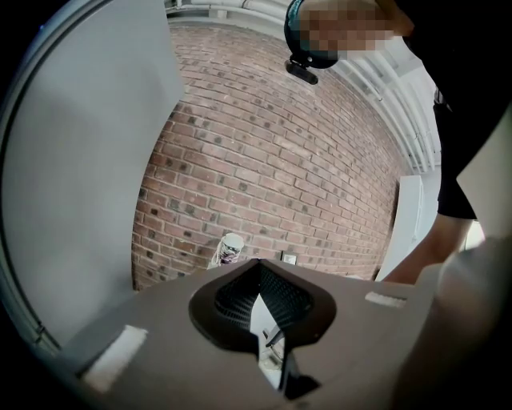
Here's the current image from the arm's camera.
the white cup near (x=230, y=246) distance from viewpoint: 42.9 centimetres
